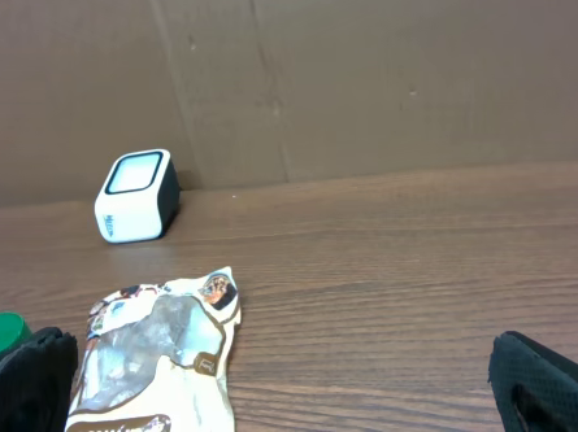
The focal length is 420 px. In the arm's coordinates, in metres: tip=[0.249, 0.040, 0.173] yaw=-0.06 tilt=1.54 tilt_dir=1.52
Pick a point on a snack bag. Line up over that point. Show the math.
Snack bag: at (160, 332)
Spot straight below the gripper: below the picture
Gap right in the picture ~ -0.140 m
Gap up in the picture ~ 0.192 m
Picture right, in the arm's axes = (cos(yaw), sin(yaw)) = (cos(-0.06), sin(-0.06)) = (0.998, -0.060)
Picture up, in the arm's axes = (-sin(yaw), cos(yaw)) = (0.060, 0.998)
Move = gap right * picture right + gap up * picture up = -0.140 * (0.998, -0.060) + 0.192 * (0.060, 0.998) = (-0.128, 0.200) m
Target = tip + move = (0.249, 0.040) + (-0.128, 0.200) = (0.121, 0.240) m
Length of the move = sqrt((-0.128)**2 + 0.200**2) = 0.237 m
Lined up before the move (within 0.02 m)? 0.237 >= 0.02, so no
